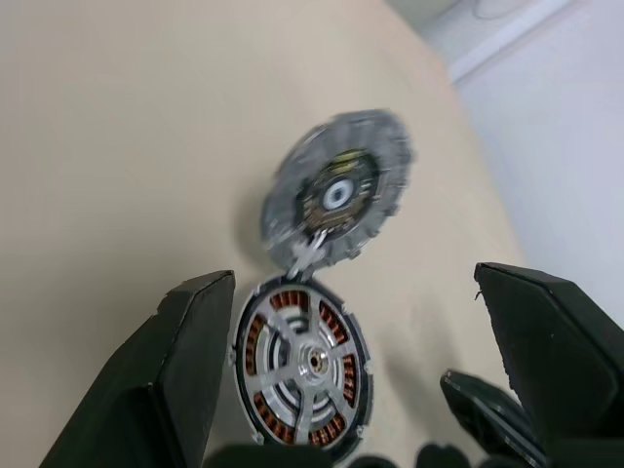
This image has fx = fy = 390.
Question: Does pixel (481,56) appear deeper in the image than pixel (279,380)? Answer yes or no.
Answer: Yes.

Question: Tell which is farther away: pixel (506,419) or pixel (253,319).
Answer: Pixel (506,419).

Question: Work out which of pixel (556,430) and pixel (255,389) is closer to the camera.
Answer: Pixel (556,430).

